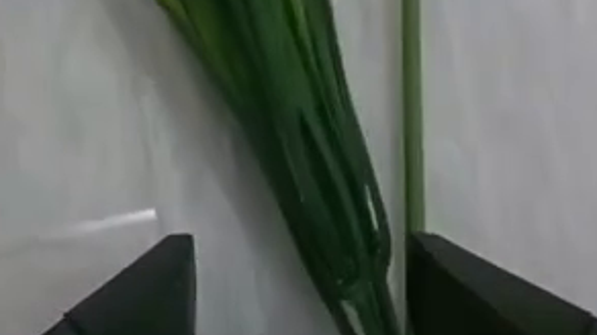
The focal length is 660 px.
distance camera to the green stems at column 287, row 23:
126 millimetres
